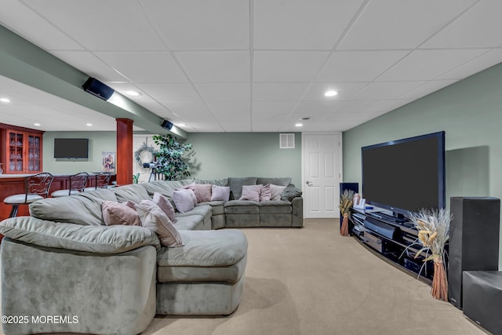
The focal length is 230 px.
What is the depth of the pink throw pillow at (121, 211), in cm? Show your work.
Opposite edges: (101, 213), (138, 213)
Physical size ≈ 34.3 cm
Apparent size = 138 - 101 = 37 px
Depth = focal length × physical size / apparent size = 230 × 34.3 / 37 = 213.2 cm
